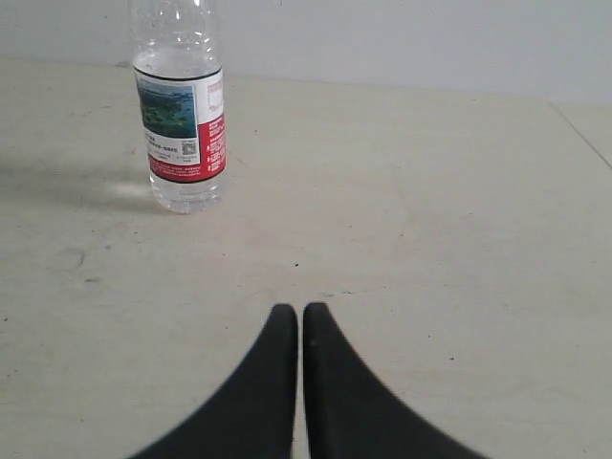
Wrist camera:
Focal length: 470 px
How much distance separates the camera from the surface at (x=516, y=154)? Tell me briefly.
54.1 centimeters.
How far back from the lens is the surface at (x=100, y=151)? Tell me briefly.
Depth: 47.8 centimeters.
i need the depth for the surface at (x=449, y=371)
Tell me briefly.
Approximately 30.4 centimeters.
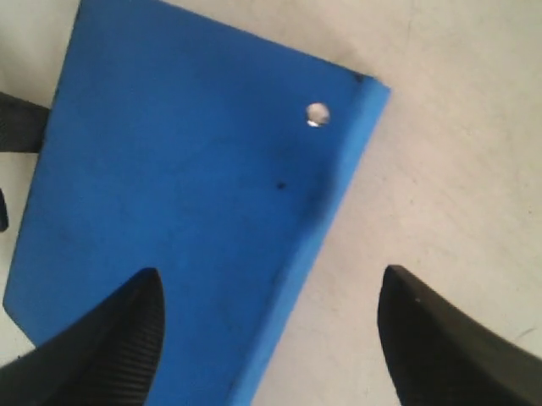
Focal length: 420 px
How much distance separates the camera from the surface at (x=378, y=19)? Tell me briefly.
15.3 centimeters.
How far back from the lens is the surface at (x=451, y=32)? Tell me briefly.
Depth: 14.2 centimeters.
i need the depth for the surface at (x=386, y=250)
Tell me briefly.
Approximately 15.3 centimeters.
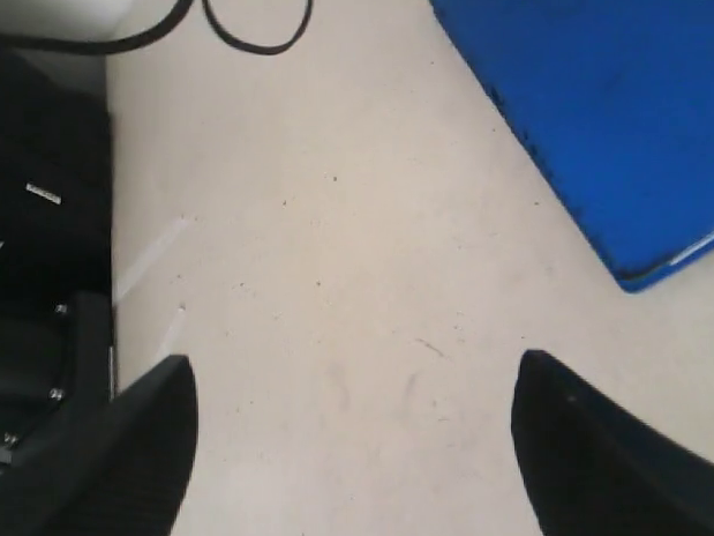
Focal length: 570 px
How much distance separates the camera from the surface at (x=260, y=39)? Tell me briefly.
44.3 centimeters.
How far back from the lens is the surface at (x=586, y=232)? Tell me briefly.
Depth: 20.1 centimeters.
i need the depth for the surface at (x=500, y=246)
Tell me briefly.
Approximately 23.8 centimeters.
